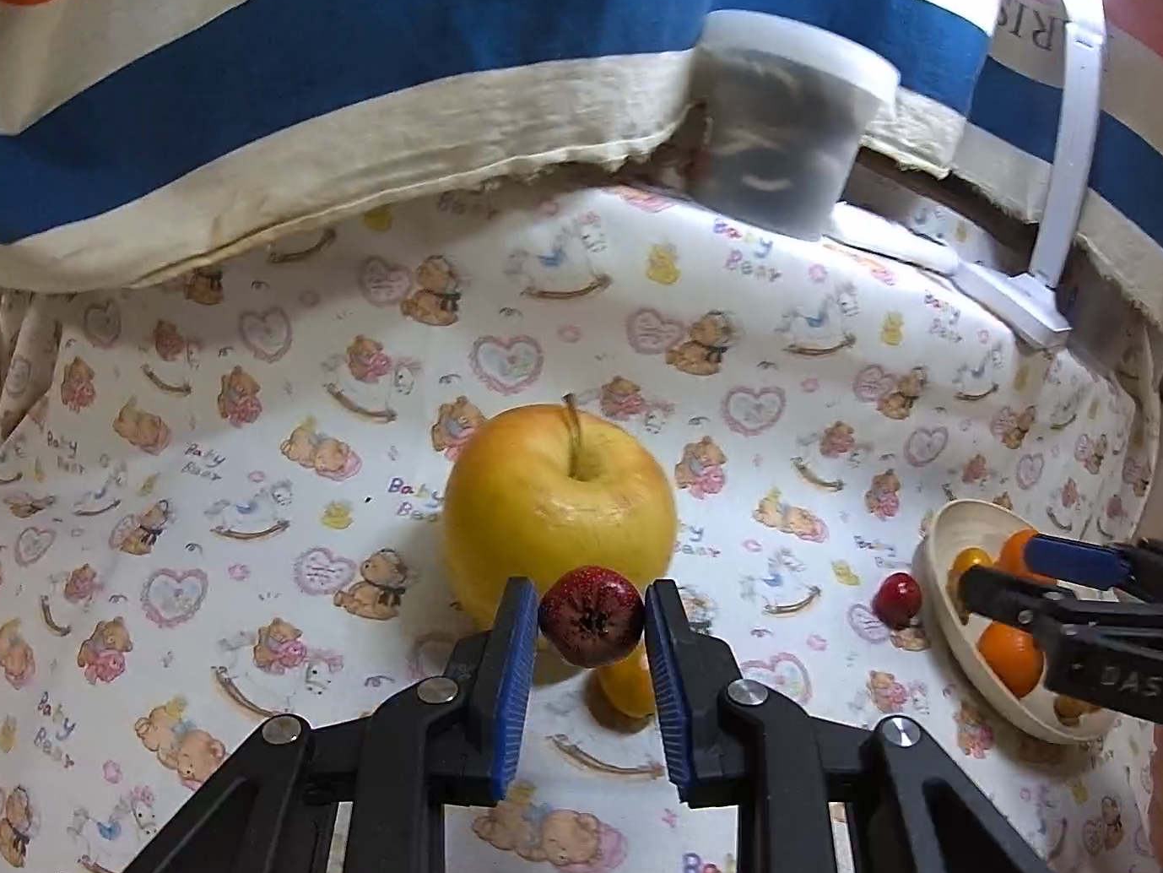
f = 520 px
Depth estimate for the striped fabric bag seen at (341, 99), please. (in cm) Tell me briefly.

Approximately 14.0cm.

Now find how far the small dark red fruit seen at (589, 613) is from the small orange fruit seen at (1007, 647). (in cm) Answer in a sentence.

The distance is about 21.8cm.

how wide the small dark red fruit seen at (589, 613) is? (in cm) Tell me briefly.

Probably around 2.5cm.

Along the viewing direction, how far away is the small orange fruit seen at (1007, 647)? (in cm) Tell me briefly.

Approximately 17.6cm.

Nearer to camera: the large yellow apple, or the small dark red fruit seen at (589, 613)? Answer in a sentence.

It looks like the small dark red fruit is nearer.

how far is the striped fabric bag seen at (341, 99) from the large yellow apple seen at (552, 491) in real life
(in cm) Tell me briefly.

Close to 16.3cm.

